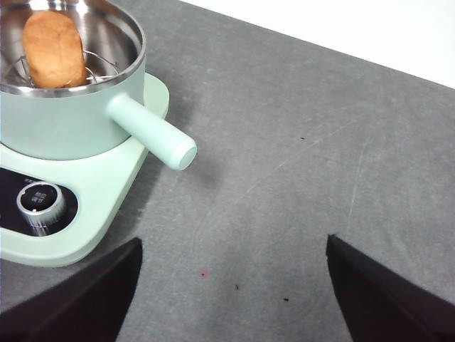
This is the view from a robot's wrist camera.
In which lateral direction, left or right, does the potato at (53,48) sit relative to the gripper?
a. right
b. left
b.
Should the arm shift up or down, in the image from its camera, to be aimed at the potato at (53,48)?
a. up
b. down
a.
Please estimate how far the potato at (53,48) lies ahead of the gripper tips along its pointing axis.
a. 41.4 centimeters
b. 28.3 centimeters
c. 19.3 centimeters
c.
